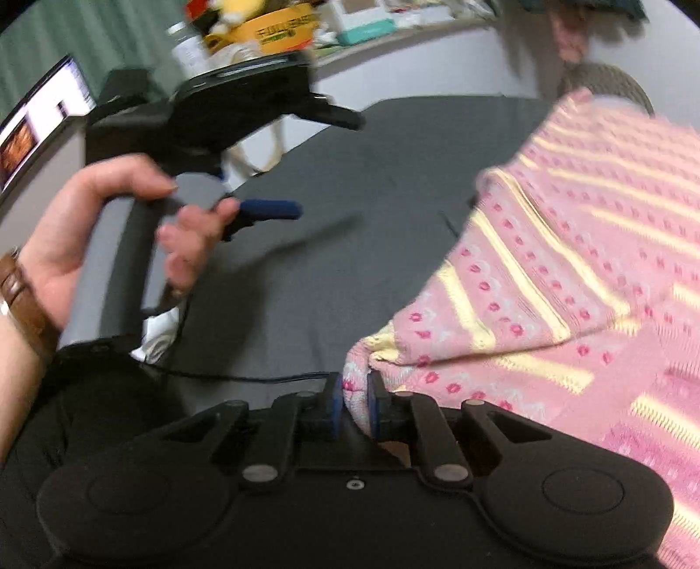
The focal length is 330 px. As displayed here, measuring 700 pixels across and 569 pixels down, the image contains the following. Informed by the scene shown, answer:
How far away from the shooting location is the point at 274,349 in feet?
0.80

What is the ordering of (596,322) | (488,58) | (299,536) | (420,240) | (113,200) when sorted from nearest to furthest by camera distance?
(299,536), (113,200), (596,322), (420,240), (488,58)

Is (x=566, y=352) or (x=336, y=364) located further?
(x=336, y=364)

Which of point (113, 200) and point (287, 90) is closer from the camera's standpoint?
point (113, 200)

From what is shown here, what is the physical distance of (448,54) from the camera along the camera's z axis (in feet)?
2.50

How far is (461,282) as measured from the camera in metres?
0.21

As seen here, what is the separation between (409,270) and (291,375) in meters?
0.12

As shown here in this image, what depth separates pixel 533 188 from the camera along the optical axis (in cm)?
24.6

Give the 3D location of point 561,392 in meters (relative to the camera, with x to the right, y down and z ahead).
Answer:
(0.106, 0.045, 0.142)

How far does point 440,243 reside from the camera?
0.26 meters

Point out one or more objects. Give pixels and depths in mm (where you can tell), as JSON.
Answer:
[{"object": "pink knitted garment", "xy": [568, 272], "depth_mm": 183}, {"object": "screen", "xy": [39, 117]}, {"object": "dark grey cloth-covered table", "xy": [350, 174], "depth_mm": 407}]

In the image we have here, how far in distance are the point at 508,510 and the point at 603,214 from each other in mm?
255

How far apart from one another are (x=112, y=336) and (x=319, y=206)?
304mm

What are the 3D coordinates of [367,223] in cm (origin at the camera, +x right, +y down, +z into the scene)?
(1.1, -8.1, 31.6)

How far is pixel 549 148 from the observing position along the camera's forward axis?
28.6cm

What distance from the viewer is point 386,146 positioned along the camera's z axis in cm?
43.2

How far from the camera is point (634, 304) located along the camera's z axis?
0.15 meters

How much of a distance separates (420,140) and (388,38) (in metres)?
0.46
